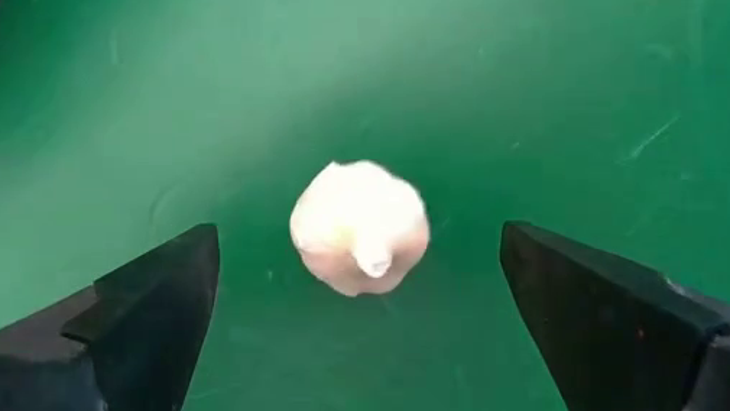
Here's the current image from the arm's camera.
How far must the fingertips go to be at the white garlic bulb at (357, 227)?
12 millimeters.

